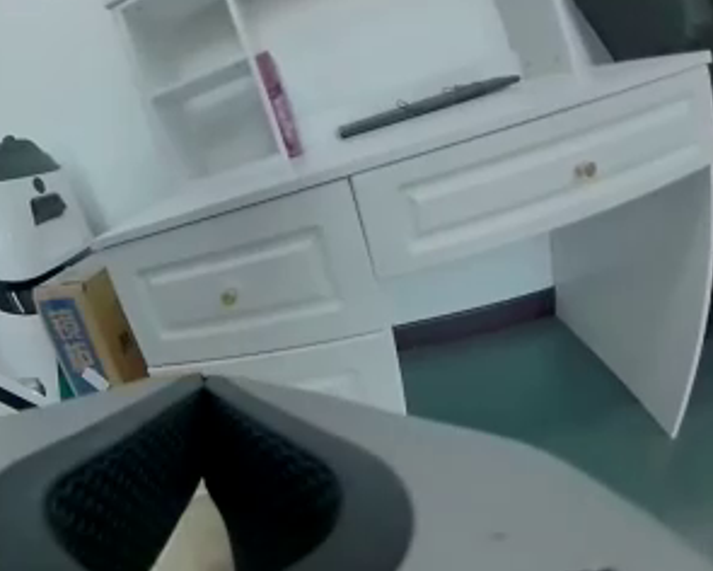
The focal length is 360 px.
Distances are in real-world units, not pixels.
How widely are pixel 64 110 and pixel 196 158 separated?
0.688 meters

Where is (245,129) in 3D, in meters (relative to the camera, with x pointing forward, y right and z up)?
(1.002, -0.314, 0.469)

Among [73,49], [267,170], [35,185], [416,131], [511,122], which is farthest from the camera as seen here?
[73,49]

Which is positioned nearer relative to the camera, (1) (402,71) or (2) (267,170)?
(2) (267,170)

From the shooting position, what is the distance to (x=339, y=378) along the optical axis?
58.7 cm

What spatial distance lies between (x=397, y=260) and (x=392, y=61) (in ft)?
2.543

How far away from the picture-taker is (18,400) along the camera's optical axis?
0.169m

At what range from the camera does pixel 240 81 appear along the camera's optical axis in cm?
93.7

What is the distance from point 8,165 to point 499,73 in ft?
4.923

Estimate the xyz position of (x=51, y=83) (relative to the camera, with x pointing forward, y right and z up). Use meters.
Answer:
(0.904, -1.122, 0.754)

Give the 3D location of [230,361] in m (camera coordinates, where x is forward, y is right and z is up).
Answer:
(0.560, -0.187, -0.126)

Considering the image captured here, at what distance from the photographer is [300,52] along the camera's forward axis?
3.119 feet

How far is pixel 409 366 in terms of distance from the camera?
1.359 m

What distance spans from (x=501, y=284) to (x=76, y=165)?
164.0 centimetres

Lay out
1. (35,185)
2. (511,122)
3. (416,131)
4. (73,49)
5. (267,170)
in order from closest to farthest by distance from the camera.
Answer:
1. (511,122)
2. (416,131)
3. (267,170)
4. (35,185)
5. (73,49)

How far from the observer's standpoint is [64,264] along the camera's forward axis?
85.6cm

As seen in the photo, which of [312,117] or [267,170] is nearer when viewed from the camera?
[267,170]

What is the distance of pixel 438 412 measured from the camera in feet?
3.765

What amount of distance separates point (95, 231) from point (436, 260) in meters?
1.316

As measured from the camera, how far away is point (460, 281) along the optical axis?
1.322 meters

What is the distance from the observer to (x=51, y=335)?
608 mm

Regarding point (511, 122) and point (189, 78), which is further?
point (189, 78)

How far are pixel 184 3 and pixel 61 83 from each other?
0.678 meters
